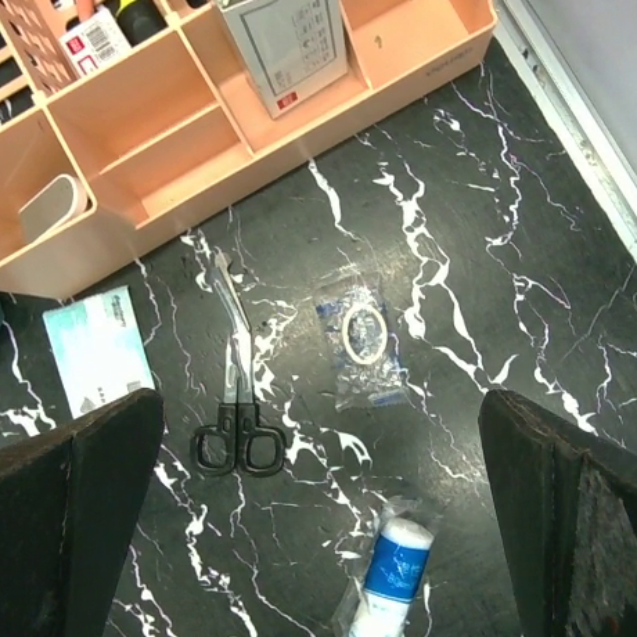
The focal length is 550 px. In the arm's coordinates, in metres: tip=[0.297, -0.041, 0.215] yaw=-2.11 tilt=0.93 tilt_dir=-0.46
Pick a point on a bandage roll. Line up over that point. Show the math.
Bandage roll: at (388, 575)
Where the gripper would land: (360, 378)
Offset right in the image ≈ 0.018 m
Offset up in the image ≈ -0.115 m
Image right, in the arm's axes = (cos(yaw), sin(yaw)) = (cos(-2.11), sin(-2.11)) = (-0.513, -0.858)
Image up, in the arm's axes = (-sin(yaw), cos(yaw)) = (0.858, -0.513)
Move = offset right × image right + offset up × image up = 0.018 × (-0.513, -0.858) + (-0.115) × (0.858, -0.513) = (-0.108, 0.044) m
New position = tip + move = (0.297, -0.041) + (-0.108, 0.044) = (0.189, 0.003) m
Length of the move = √((-0.108)² + 0.044²) = 0.117 m
Lined up before moving (within 0.02 m)? 0.117 ≥ 0.02, so no
